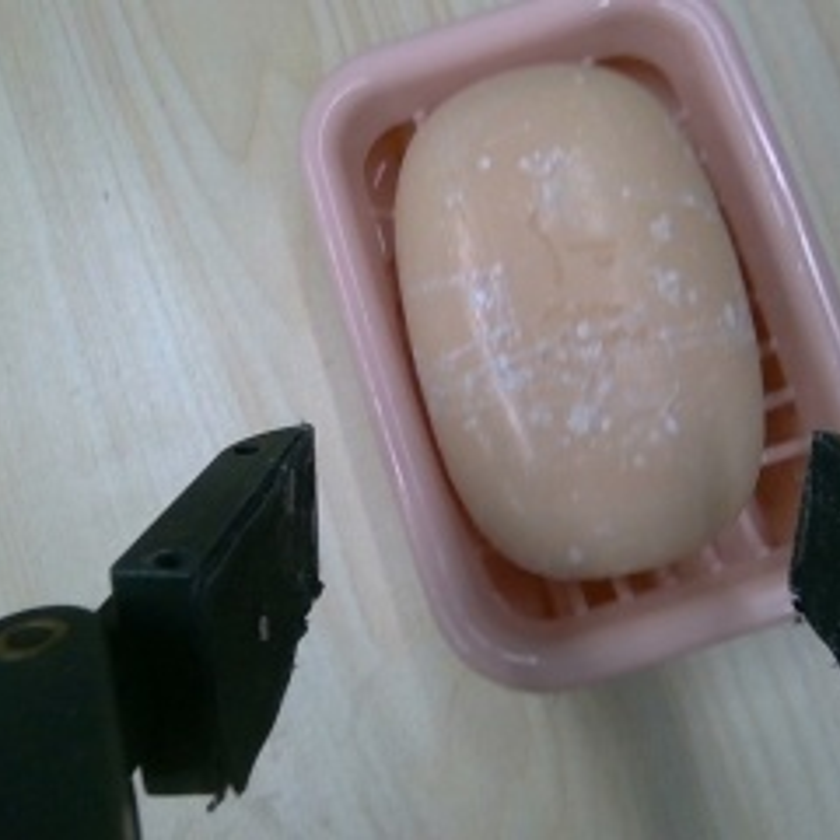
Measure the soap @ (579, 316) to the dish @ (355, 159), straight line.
Approx. 5.4 cm.
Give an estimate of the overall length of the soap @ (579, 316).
Approx. 9.1 cm.
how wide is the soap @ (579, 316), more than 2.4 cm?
Yes.
